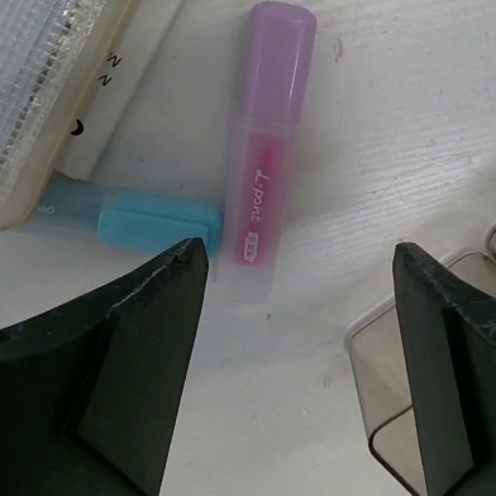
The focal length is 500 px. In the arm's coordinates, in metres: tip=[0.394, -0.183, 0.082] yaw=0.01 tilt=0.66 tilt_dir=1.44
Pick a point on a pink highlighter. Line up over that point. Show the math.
Pink highlighter: pixel (284, 28)
Where the gripper would land: (289, 206)
Error right in the picture ≈ -0.002 m
Error up in the picture ≈ 0.068 m
Picture right, in the arm's axes = (cos(yaw), sin(yaw)) = (cos(0.01), sin(0.01)) = (1.000, 0.010)
Picture up, in the arm's axes = (-sin(yaw), cos(yaw)) = (-0.010, 1.000)
Move = error right × picture right + error up × picture up = -0.002 × (1.000, 0.010) + 0.068 × (-0.010, 1.000) = (-0.003, 0.068) m
Goal = tip + move = (0.394, -0.183) + (-0.003, 0.068) = (0.391, -0.115) m
Distance to move = √((-0.003)² + 0.068²) = 0.068 m
Lined up before moving (within 0.02 m)? 0.068 ≥ 0.02, so no
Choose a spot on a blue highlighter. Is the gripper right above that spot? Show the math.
Blue highlighter: pixel (143, 223)
Where the gripper would land: (289, 206)
Error right in the picture ≈ -0.057 m
Error up in the picture ≈ -0.002 m
Picture right, in the arm's axes = (cos(yaw), sin(yaw)) = (cos(0.01), sin(0.01)) = (1.000, 0.010)
Picture up, in the arm's axes = (-sin(yaw), cos(yaw)) = (-0.010, 1.000)
Move = error right × picture right + error up × picture up = -0.057 × (1.000, 0.010) + (-0.002) × (-0.010, 1.000) = (-0.057, -0.003) m
Goal = tip + move = (0.394, -0.183) + (-0.057, -0.003) = (0.337, -0.186) m
Distance to move = √((-0.057)² + (-0.003)²) = 0.057 m
Lined up (within 0.02 m)? 0.057 ≥ 0.02, so no
